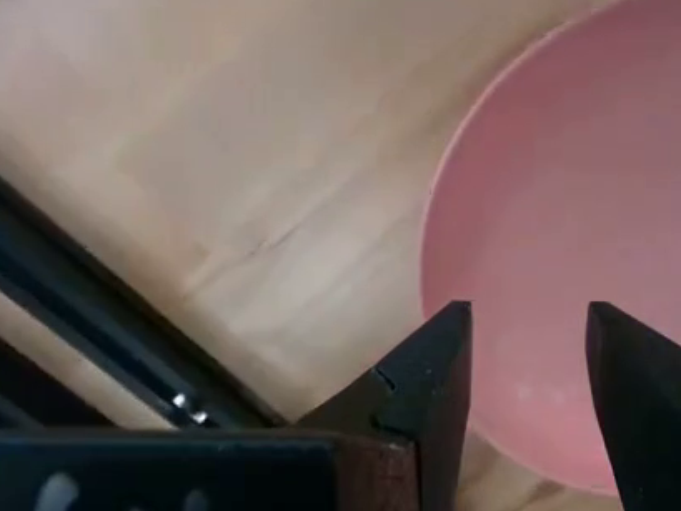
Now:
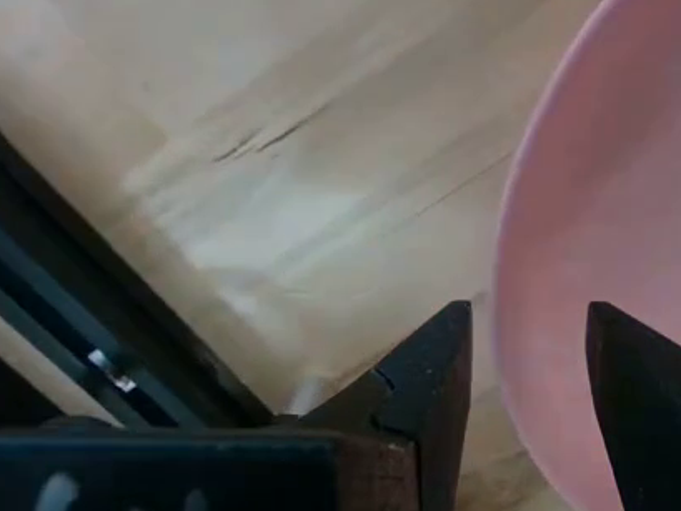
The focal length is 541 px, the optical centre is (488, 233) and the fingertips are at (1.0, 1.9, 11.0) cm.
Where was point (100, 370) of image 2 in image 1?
[182, 410]
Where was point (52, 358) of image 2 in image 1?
[150, 404]
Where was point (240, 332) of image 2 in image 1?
[270, 373]
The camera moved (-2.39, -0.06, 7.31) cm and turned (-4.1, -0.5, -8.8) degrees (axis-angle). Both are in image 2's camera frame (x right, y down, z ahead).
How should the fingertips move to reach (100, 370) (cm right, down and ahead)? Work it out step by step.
Match in image 1: (182, 410)
Lens distortion: small
Corrected for the turn = (182, 410) rotated by (4.1, 0.5, 8.8) degrees = (173, 320)
Parallax in x = 173 - 100 = 73 px
Pixels from centre = 173 - 488 = -315 px
Depth = (focal length * move right - pixels from centre * move ahead) / parallax = (541 * (-2.39) - (-315) * 7.31) / 73 = (-1292.99 - (-2302.65)) / 73 = 1009.66 / 73 = 13.8 cm
Right of the camera = (x - centre x) * depth / focal length = (100 - 488) * 13.8 / 541 = -9.9 cm
Down from the camera = (y - centre y) * depth / focal length = (370 - 233) * 13.8 / 541 = 3.5 cm
Offset = (right, down, depth) - fingertips = (-9.9, 3.5, 13.8) - (1.0, 1.9, 11.0) = (-10.9, 1.6, 2.8) cm
Between the fingers? no
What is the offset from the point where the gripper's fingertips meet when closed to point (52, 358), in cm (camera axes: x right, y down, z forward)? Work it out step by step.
Match in image 1: (150, 404)
Lens distortion: small
Corrected for the turn = (150, 404) rotated by (4.1, 0.5, 8.8) degrees = (143, 310)
Parallax in x = 143 - 52 = 91 px
Pixels from centre = 143 - 488 = -345 px
Depth = (focal length * move right - pixels from centre * move ahead) / parallax = (541 * (-2.39) - (-345) * 7.31) / 91 = (-1292.99 - (-2521.95)) / 91 = 1228.96 / 91 = 13.5 cm
Right of the camera = (x - centre x) * depth / focal length = (52 - 488) * 13.5 / 541 = -10.9 cm
Down from the camera = (y - centre y) * depth / focal length = (358 - 233) * 13.5 / 541 = 3.1 cm
Offset = (right, down, depth) - fingertips = (-10.9, 3.1, 13.5) - (1.0, 1.9, 11.0) = (-11.9, 1.2, 2.5) cm
Between the fingers? no
